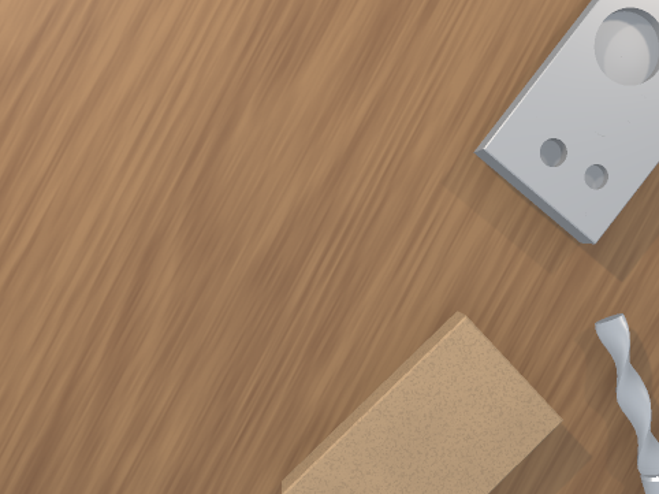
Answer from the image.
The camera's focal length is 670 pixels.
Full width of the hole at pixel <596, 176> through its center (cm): 1
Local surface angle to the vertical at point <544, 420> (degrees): 90
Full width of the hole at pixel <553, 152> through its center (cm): 1
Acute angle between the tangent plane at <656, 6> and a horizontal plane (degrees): 0
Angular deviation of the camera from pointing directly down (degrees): 5
